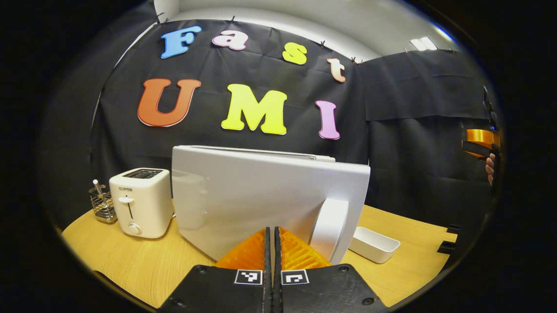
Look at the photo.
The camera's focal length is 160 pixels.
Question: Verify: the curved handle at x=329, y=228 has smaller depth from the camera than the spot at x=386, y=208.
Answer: Yes.

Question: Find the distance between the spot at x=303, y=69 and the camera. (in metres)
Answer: Approx. 0.871 m.

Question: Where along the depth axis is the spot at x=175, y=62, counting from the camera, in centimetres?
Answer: Approx. 54.1 cm.

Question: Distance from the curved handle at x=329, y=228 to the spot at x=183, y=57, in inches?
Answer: Approx. 38.7 in.

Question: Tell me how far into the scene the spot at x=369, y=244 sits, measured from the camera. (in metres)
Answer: Approx. 0.238 m.

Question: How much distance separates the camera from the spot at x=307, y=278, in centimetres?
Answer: Approx. 5.7 cm.

